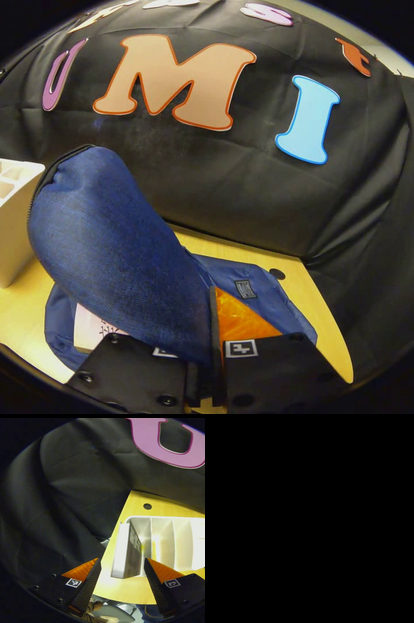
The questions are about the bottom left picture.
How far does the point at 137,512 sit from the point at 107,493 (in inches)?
9.19

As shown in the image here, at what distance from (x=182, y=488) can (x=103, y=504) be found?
502 millimetres

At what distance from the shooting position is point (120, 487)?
1.804 ft

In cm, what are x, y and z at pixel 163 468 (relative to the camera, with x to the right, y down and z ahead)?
(23.6, -25.9, 25.7)

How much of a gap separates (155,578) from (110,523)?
75.5 cm

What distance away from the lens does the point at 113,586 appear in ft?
0.99

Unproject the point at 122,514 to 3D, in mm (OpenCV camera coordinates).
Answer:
(115, -41, 517)

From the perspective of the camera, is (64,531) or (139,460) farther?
(64,531)

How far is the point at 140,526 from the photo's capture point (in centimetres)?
30.9

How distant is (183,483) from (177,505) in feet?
0.83

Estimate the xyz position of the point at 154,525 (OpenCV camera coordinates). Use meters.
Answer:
(0.187, 0.022, 0.293)

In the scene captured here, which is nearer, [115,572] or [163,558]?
[115,572]

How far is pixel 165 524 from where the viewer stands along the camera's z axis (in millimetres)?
275

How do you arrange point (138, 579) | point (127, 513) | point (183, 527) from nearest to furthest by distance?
point (183, 527) < point (138, 579) < point (127, 513)

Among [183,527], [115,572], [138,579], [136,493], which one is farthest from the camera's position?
[136,493]

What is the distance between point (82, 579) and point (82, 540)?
582 mm

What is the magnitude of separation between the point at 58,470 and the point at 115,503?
0.46 metres

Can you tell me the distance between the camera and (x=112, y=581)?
31.9cm

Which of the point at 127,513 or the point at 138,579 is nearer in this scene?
the point at 138,579

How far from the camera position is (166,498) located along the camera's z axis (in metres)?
0.52

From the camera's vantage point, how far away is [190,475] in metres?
0.20

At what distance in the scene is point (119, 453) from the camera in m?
0.28

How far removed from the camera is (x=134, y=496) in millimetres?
592
